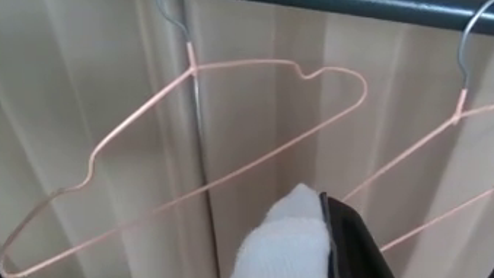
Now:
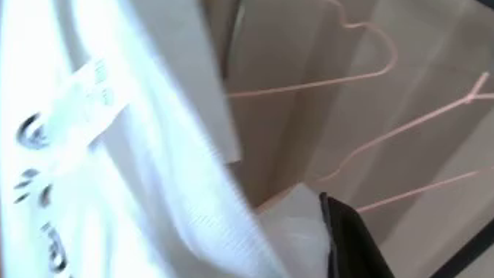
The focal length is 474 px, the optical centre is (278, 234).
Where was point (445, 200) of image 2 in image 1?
[461, 201]
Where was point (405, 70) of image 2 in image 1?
[376, 95]
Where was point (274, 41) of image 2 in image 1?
[239, 113]
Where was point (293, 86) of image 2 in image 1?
[273, 147]
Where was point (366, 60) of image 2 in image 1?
[334, 100]
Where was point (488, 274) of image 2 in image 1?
out of view
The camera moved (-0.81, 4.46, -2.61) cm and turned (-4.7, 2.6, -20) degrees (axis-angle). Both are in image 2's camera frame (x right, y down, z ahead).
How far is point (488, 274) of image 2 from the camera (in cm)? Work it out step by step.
In image 1: out of view, so can't triangulate
Estimated depth: about 87.2 cm
